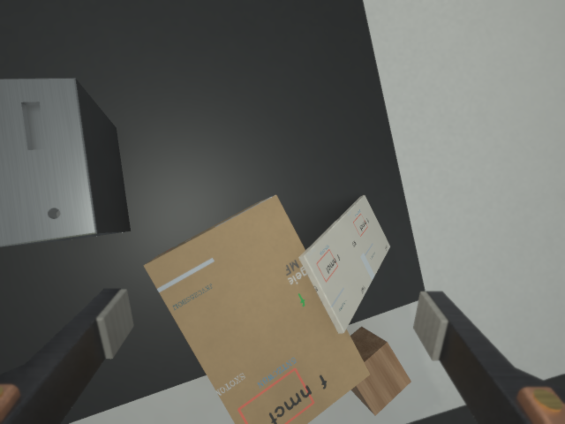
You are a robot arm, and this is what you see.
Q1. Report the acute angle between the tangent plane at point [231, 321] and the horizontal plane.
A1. 0 deg

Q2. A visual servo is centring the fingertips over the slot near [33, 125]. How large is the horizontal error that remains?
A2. 0.11 m

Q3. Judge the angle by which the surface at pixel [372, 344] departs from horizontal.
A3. 90 deg

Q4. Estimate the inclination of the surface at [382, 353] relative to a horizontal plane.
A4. 1 deg

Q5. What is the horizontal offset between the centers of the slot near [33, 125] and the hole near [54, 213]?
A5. 0.04 m

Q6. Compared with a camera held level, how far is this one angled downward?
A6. 74 deg

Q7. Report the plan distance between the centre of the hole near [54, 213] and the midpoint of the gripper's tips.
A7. 0.09 m

